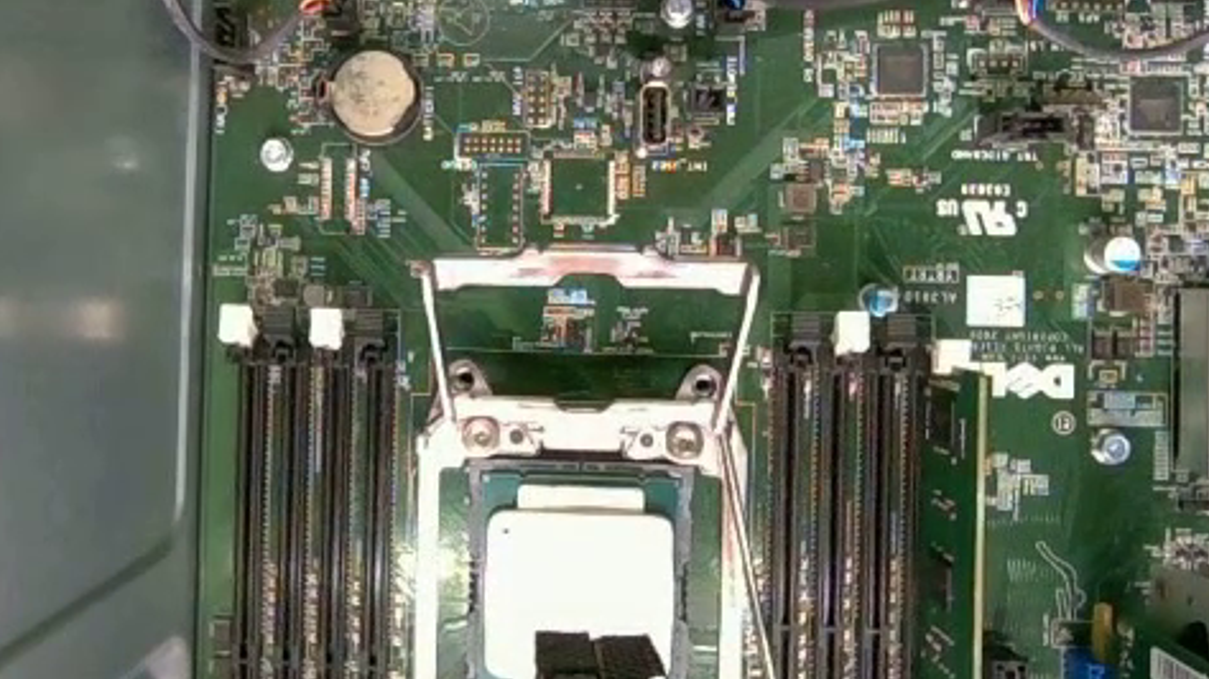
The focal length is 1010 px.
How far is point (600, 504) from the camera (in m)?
0.229
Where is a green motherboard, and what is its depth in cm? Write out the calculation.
Pixel: (901, 241)
Edges: (204, 389), (1183, 419)
Apparent span = √((1183 - 204)² + (419 - 389)²) = 979 px
Physical span ≈ 22.7 cm
Depth = focal length · physical span / apparent span = 1010 · 22.7 / 979 = 23.4 cm
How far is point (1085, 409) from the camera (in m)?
0.229
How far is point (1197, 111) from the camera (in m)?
0.230
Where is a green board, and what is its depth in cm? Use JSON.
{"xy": [832, 151], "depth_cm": 23.5}
